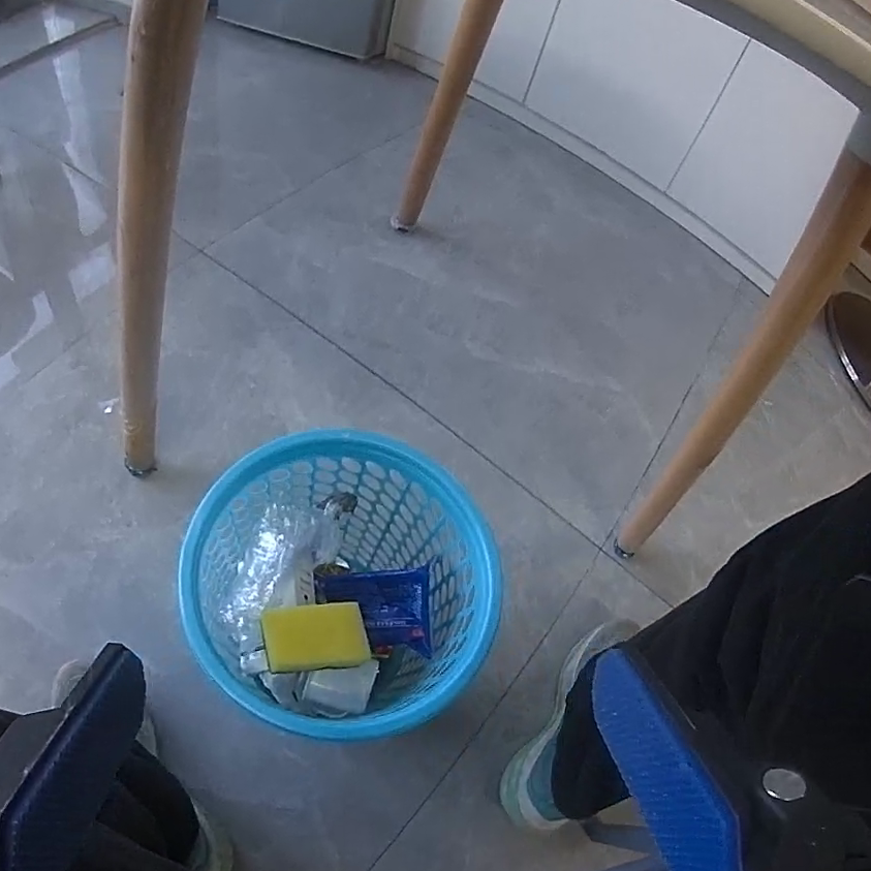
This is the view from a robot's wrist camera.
### If a gripper is opened to exactly fit the blue perforated basket at 412,515 and then used on the yellow sponge, would the opening be too narrow or too wide?
too wide

### Which way should the yellow sponge slide to get farther from the centre of the photo, left or right?
left

### If someone assumed the blue perforated basket at 412,515 was exactly as large as the yellow sponge, would they overestimate or underestimate the size of the blue perforated basket at 412,515?
underestimate

### Is the claim 'the yellow sponge is not on the left side of the photo' correct?
no

